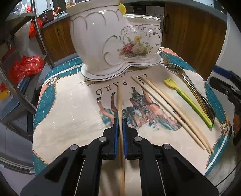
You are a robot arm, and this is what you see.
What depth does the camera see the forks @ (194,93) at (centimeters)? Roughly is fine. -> Around 15 centimeters
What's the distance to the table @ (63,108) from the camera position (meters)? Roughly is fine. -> Around 0.15 meters
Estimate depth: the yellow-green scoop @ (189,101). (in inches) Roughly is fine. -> Around 5 inches
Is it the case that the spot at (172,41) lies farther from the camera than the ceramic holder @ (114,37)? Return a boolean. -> True
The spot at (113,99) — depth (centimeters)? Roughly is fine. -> Around 16 centimeters
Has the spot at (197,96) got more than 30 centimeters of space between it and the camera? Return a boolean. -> False
